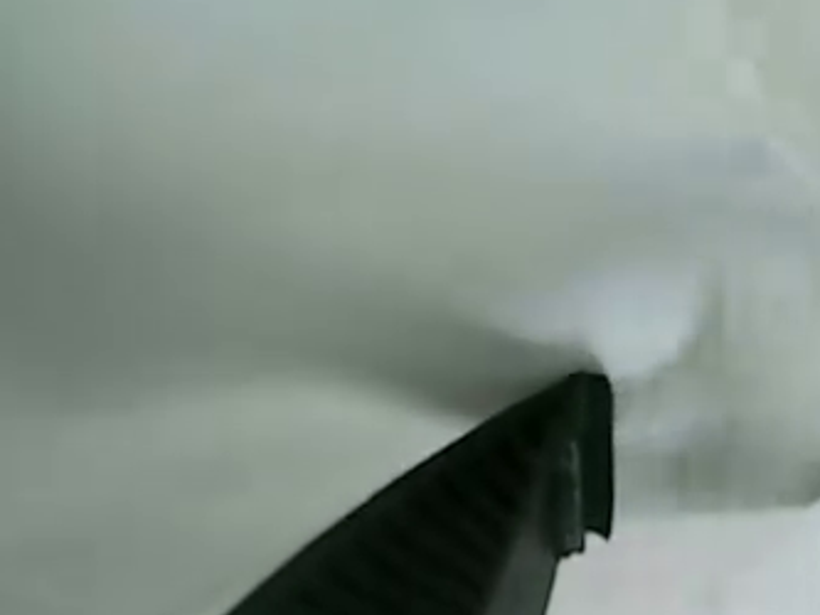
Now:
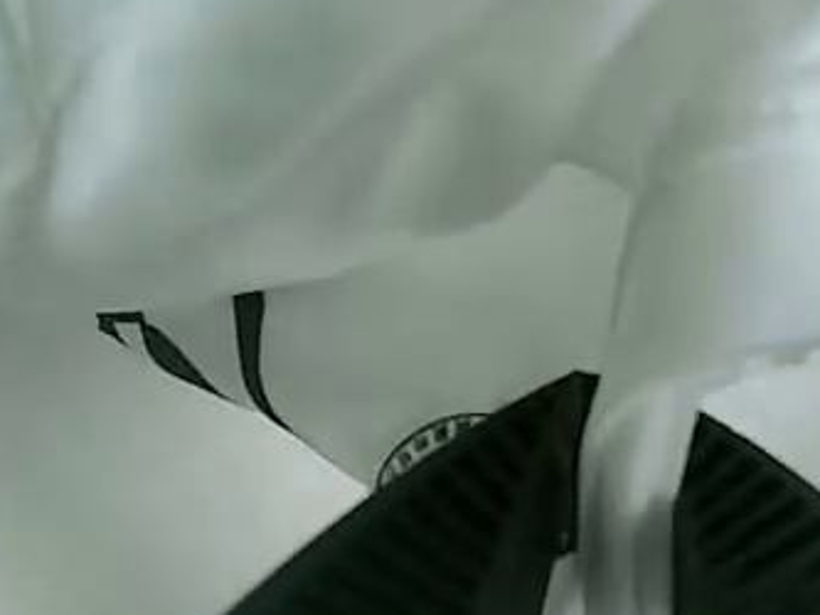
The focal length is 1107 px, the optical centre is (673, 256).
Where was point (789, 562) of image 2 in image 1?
on the gripper
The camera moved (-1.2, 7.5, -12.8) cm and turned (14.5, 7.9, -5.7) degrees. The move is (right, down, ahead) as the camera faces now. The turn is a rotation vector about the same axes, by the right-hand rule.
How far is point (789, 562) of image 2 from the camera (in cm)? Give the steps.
Match in image 1: it moves with the camera, so can't triangulate
Depth by eye ≈ 10.3 cm
